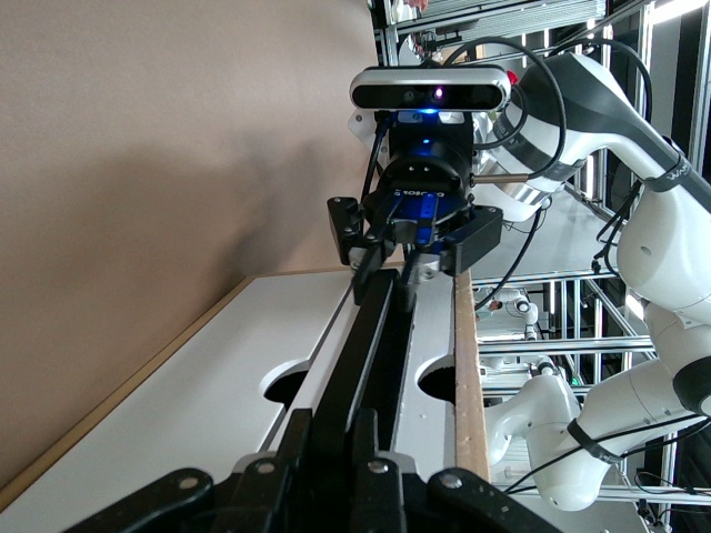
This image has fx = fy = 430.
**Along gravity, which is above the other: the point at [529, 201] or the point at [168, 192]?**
point at [529, 201]

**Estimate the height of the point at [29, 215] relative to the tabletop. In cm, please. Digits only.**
0.0

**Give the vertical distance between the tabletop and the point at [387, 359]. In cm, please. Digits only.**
16.7

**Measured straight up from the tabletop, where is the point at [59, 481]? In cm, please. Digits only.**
1.8

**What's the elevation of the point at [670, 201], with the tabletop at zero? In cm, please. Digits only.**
42.4

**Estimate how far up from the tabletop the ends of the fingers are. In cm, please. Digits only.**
15.6

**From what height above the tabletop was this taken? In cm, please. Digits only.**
21.1

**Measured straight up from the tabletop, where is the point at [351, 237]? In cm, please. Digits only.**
13.0

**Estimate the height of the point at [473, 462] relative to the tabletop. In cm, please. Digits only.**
20.8

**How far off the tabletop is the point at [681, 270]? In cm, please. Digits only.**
43.8

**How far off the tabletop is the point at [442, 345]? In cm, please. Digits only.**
19.4

